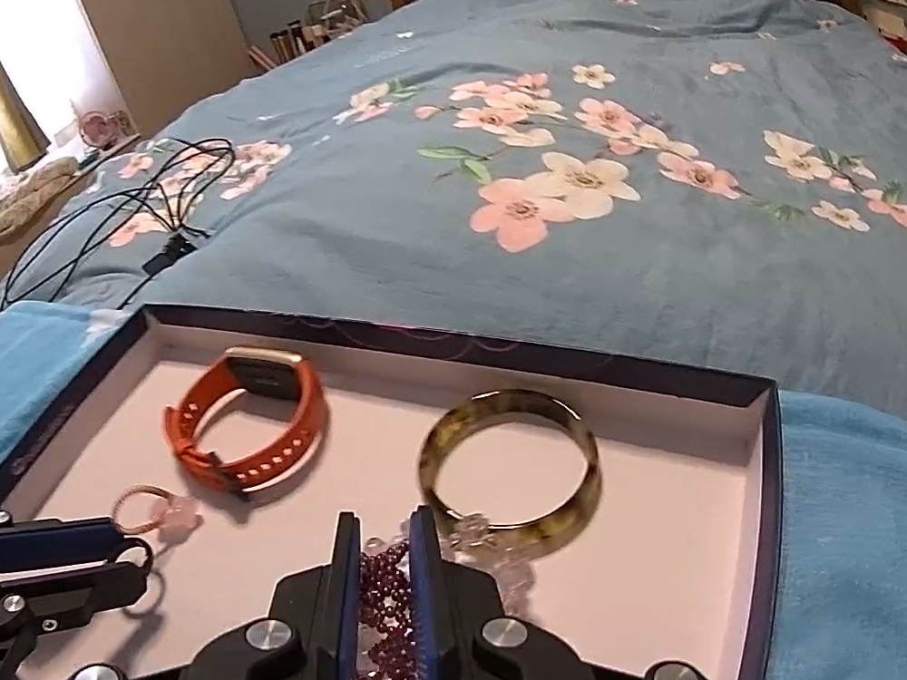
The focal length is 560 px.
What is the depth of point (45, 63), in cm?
187.3
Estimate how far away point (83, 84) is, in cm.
200.9
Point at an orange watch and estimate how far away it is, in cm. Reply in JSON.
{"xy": [258, 372], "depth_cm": 23.2}
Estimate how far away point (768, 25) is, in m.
0.885
